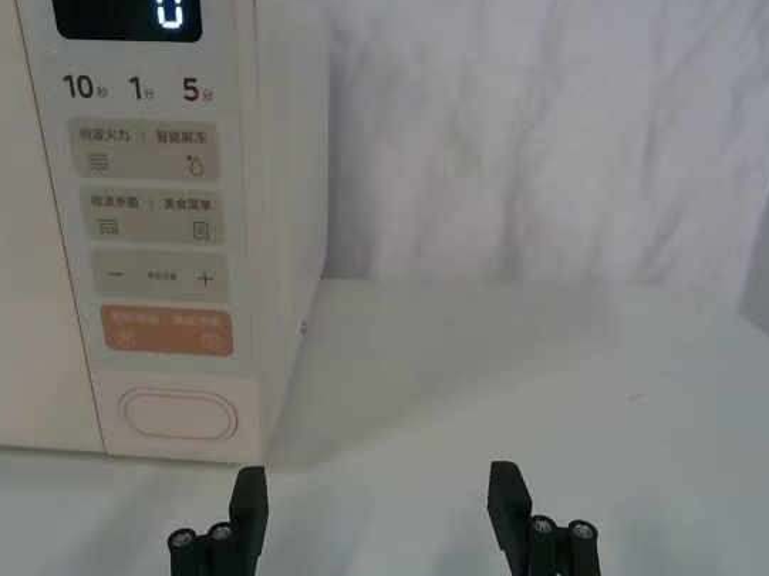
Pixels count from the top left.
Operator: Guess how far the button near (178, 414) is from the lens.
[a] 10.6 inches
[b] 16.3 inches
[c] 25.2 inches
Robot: [a] 10.6 inches
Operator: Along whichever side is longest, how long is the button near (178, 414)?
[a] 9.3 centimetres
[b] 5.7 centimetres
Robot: [b] 5.7 centimetres
